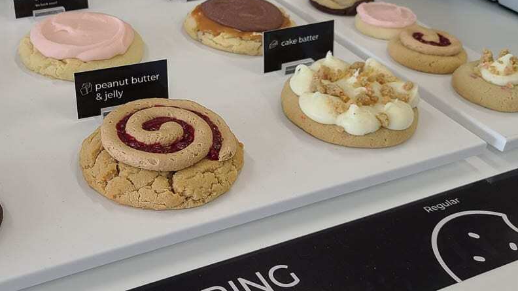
Query: At what distance from the camera does the white frosting swirl at pixel (353, 90) appear?
Result: 74.1 cm
Query: Estimate how far from the lens the small pink frosted cookie at pixel (383, 19) is.
Result: 86.7 cm
Query: Guess how far pixel (93, 92) is from the lens.
Result: 72.5 cm
Query: What's the z-distance of pixel (72, 201) from the camera?
Result: 65.0 cm
Query: Estimate how far the raspberry jam swirl at pixel (167, 135) lies from the white frosting swirl at pixel (353, 90) in the physical scene.
Result: 17.5 cm
Query: Distance between the small pink frosted cookie at pixel (383, 19) and pixel (72, 201) please
Result: 37.6 cm
